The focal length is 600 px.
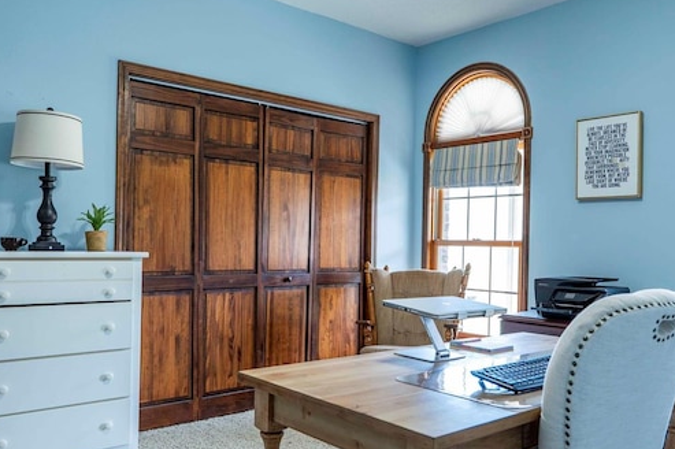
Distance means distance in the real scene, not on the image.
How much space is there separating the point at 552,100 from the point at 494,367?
2.69m

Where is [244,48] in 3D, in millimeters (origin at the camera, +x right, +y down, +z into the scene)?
(-604, -1148, 4025)

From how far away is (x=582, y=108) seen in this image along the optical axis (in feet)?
12.5

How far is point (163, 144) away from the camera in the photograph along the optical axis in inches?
146

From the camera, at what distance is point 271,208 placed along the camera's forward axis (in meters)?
4.17

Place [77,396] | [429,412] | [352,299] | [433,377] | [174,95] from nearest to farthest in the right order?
[429,412]
[433,377]
[77,396]
[174,95]
[352,299]

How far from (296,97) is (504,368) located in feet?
9.59

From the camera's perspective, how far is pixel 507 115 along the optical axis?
4328 millimetres

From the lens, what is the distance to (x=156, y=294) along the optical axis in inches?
144

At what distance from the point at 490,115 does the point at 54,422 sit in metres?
3.40

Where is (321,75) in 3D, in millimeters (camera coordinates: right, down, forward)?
(-114, -1073, 4409)

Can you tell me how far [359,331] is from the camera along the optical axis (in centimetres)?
462

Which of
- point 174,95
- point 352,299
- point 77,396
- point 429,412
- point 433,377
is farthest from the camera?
point 352,299

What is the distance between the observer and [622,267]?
3531 millimetres

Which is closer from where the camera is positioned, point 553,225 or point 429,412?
point 429,412

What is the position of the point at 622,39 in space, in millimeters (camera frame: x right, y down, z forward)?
(1739, -1133, 3608)

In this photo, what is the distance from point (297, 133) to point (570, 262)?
2.07 m

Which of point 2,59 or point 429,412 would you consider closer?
point 429,412

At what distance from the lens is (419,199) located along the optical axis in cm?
492

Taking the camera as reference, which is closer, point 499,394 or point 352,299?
point 499,394

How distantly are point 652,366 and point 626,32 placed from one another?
285cm

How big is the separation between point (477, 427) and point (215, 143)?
2991 mm

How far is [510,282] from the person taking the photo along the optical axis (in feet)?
14.1
